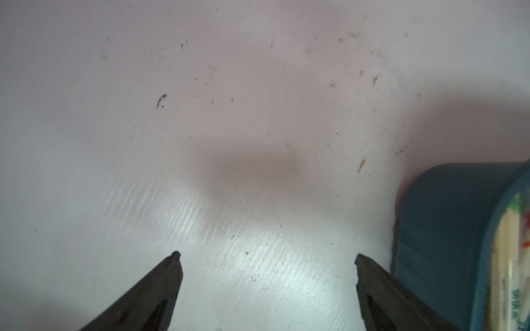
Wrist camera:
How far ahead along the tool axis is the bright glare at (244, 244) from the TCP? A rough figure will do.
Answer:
~37 millimetres
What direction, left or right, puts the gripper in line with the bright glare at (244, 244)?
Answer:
left
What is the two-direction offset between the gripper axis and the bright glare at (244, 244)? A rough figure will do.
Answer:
16 millimetres left, then 27 millimetres down
